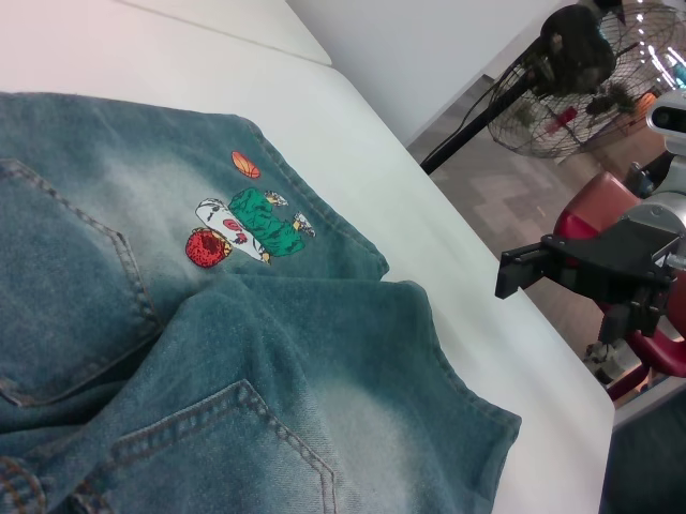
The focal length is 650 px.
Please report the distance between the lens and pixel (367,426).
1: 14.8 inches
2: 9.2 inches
1
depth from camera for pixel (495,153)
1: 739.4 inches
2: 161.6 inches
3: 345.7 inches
2
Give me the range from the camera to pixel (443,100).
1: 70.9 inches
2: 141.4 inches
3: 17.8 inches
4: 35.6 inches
4
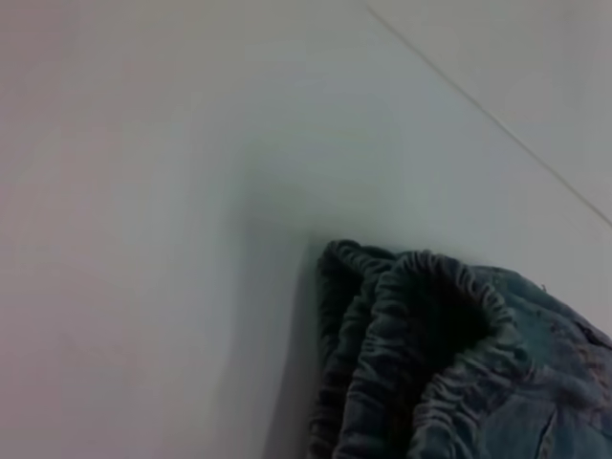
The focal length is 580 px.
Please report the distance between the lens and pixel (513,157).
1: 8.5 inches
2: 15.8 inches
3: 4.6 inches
2
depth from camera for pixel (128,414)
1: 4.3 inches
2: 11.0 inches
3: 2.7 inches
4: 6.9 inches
4
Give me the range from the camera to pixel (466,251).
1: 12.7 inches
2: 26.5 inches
1
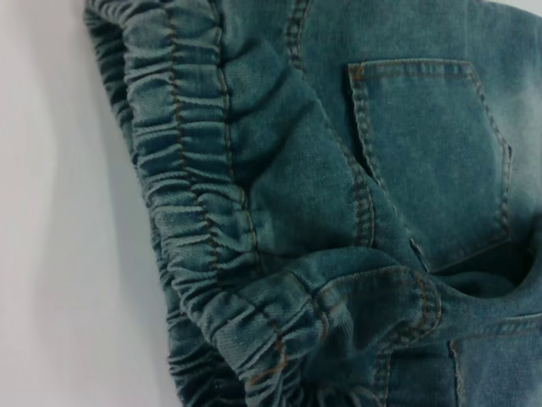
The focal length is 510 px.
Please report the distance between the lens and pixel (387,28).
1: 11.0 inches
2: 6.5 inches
1
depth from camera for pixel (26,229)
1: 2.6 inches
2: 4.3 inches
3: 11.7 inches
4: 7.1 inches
4
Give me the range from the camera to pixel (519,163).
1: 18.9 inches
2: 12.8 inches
2
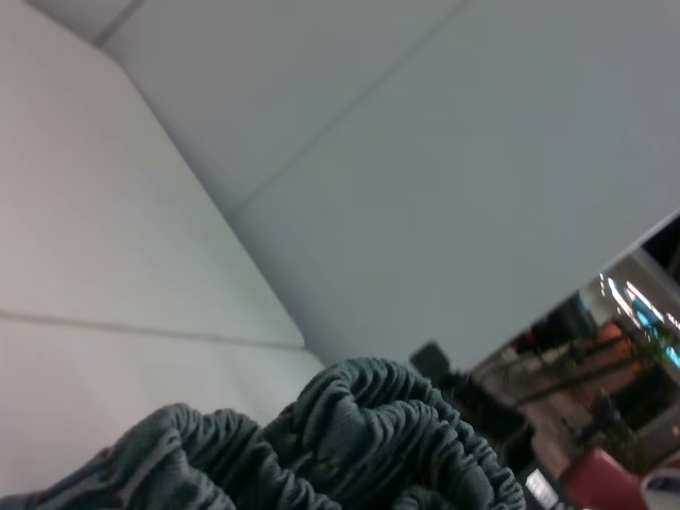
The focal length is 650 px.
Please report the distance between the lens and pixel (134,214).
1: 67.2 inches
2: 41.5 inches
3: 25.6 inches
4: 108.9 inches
3
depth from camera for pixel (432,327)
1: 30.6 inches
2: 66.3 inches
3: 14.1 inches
1
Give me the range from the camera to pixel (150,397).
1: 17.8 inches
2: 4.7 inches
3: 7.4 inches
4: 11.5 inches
1
